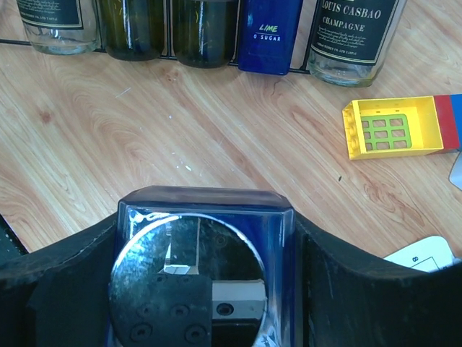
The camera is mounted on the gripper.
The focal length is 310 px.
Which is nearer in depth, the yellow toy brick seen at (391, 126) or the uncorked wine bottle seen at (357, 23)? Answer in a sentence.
Checking the yellow toy brick seen at (391, 126) against the uncorked wine bottle seen at (357, 23), the one with less depth is the uncorked wine bottle.

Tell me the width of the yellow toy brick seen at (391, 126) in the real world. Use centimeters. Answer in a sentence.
Width-wise, the yellow toy brick seen at (391, 126) comes in at 7.0 centimetres.

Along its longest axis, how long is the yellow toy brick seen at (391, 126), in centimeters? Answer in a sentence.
Along its longest axis, the yellow toy brick seen at (391, 126) measures 10.5 centimetres.

